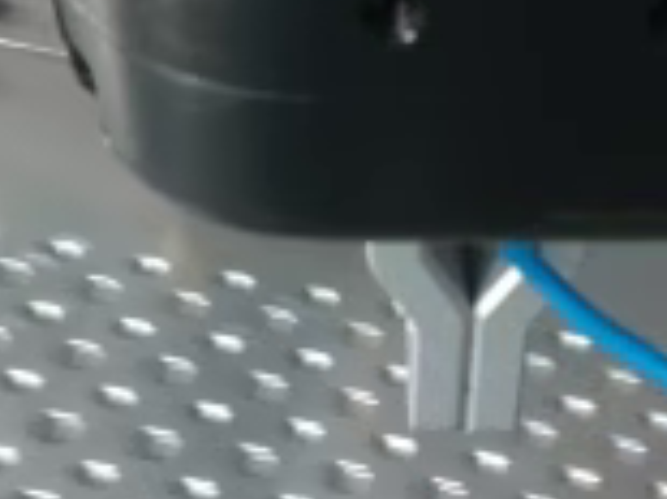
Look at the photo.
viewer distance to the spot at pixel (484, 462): 11 inches
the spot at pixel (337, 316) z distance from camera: 12 inches
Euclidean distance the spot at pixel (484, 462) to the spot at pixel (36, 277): 4 inches
